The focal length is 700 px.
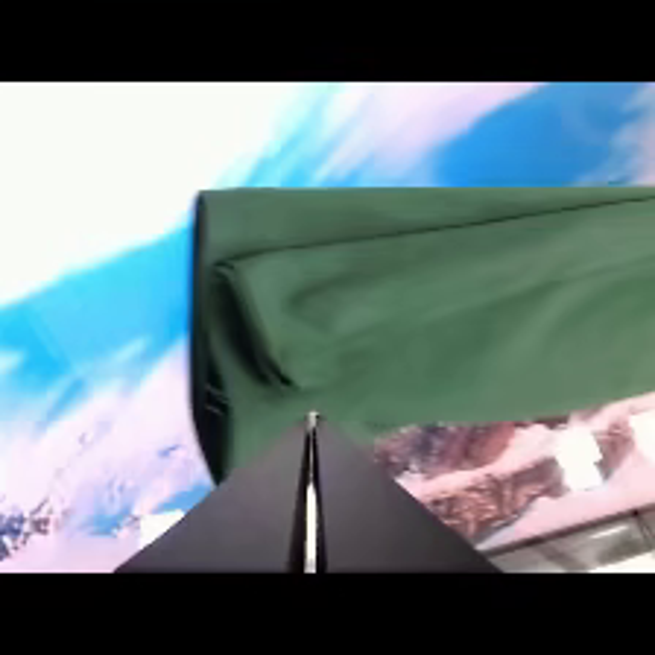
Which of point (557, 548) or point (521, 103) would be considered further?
point (557, 548)

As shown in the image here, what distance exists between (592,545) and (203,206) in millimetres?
401

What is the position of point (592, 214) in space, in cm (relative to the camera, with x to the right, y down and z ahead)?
(14.9, -6.4, 36.5)

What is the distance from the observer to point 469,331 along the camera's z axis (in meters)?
0.374

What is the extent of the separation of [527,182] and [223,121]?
16.1cm

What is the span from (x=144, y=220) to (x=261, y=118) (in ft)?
0.206

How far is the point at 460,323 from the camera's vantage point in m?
0.370

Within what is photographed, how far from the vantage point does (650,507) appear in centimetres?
53.9

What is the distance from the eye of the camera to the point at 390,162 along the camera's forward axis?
1.036 ft

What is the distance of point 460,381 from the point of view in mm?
387

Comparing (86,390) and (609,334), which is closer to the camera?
(86,390)

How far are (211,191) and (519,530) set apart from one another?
1.094 ft

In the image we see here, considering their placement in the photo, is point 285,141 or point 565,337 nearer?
point 285,141

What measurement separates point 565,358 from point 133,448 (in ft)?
0.822

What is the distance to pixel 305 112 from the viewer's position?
0.290 meters

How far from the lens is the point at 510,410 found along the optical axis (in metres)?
0.414

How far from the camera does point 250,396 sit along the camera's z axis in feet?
1.108

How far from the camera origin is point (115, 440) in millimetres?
325

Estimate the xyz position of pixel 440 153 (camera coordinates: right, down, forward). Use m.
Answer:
(0.062, -0.086, 0.324)

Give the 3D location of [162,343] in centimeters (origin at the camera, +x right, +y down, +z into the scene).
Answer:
(-6.3, 0.2, 31.1)

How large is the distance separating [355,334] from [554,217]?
119 millimetres
